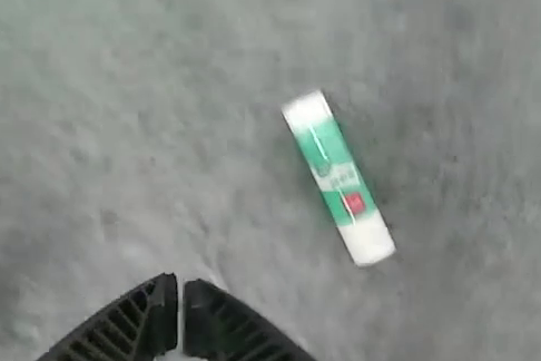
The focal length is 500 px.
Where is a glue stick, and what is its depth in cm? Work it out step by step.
Pixel: (363, 231)
Opposite edges: (300, 98), (378, 261)
Apparent span = sqrt((378 - 300)**2 + (261 - 98)**2) = 181 px
Physical span ~ 8.5 cm
Distance from the camera = focal length * physical span / apparent span = 500 * 8.5 / 181 = 23.5 cm
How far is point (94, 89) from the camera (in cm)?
24.0
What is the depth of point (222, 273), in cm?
24.1
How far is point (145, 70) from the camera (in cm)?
24.2
